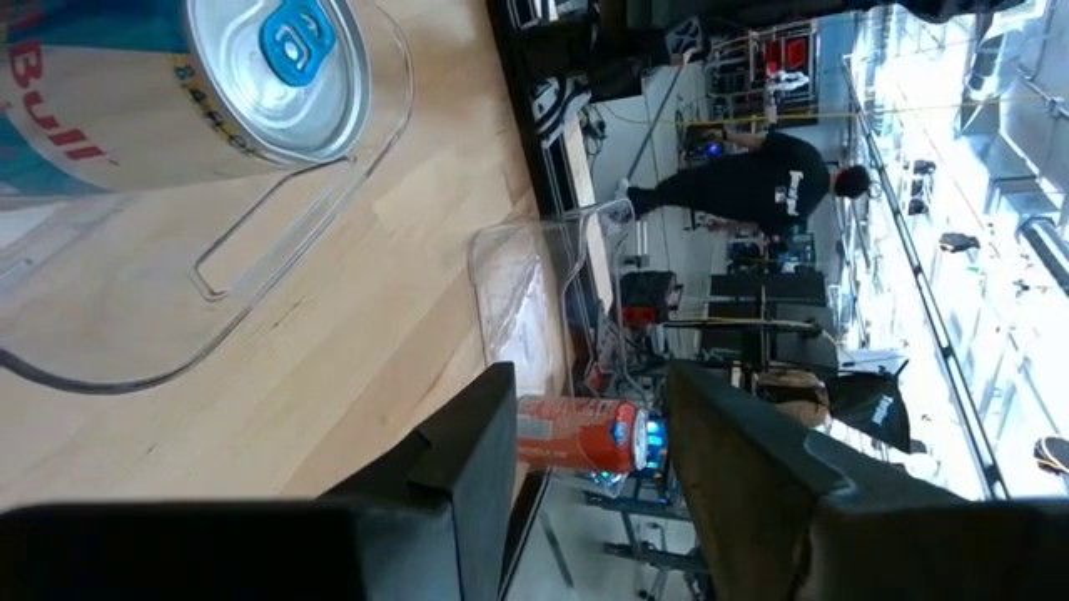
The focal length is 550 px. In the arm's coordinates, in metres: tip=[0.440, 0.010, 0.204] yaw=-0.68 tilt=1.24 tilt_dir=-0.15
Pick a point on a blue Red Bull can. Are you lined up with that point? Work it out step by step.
Blue Red Bull can: at (169, 92)
Where the gripper would land, going straight down: left of the image
Error right in the image ~ -0.034 m, after correcting for the viewing angle (in raw pixels, the point is right of the landing spot)
Error up in the image ~ 0.064 m
Image right, in the arm's axes = (cos(yaw), sin(yaw)) = (cos(-0.68), sin(-0.68)) = (0.778, -0.629)
Image up, in the arm's axes = (-sin(yaw), cos(yaw)) = (0.629, 0.778)
Move = error right * image right + error up * image up = -0.034 * (0.778, -0.629) + 0.064 * (0.629, 0.778) = (0.014, 0.071) m
New position = tip + move = (0.440, 0.010) + (0.014, 0.071) = (0.454, 0.081) m
Length of the move = sqrt(0.014**2 + 0.071**2) = 0.072 m
Lined up (within 0.02 m)? 0.072 >= 0.02, so no
